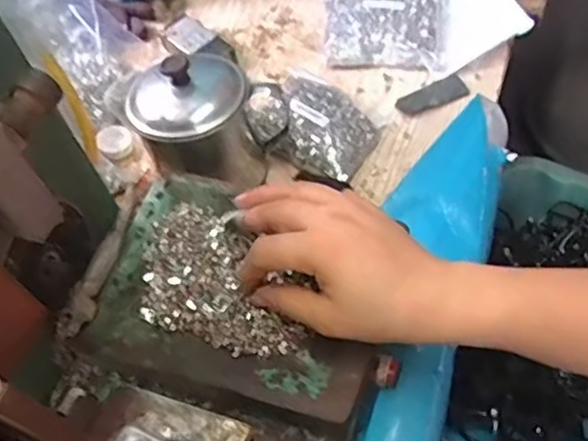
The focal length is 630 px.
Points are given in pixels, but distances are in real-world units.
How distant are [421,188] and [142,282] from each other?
26.4cm

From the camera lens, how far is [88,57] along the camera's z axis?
0.684 meters

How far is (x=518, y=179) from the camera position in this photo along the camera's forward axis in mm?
1373

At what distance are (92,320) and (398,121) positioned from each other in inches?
14.17

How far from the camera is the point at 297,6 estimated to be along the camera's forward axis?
800 mm

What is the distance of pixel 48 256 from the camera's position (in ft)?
1.370

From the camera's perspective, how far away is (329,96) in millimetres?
623

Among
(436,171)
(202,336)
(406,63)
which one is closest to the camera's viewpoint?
(202,336)

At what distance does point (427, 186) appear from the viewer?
1.897ft

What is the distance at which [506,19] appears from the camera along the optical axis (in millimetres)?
788

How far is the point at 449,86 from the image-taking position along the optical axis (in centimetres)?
66.5

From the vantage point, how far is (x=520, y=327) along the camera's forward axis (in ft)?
1.186

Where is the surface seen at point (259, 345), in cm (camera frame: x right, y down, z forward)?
(-2.3, 8.4, 41.9)

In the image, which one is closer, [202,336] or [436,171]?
[202,336]

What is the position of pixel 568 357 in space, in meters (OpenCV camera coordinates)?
(0.171, 0.085, 0.374)

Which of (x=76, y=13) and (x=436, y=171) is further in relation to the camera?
(x=76, y=13)

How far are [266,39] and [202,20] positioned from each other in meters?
0.088

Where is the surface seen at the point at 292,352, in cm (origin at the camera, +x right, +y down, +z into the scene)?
(-0.1, 8.9, 41.8)

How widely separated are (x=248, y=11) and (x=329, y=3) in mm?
100

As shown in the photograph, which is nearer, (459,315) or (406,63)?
(459,315)

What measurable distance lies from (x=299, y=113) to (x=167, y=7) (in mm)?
291

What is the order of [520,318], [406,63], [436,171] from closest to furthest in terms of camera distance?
[520,318], [436,171], [406,63]

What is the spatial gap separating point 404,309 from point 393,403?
11.7 cm
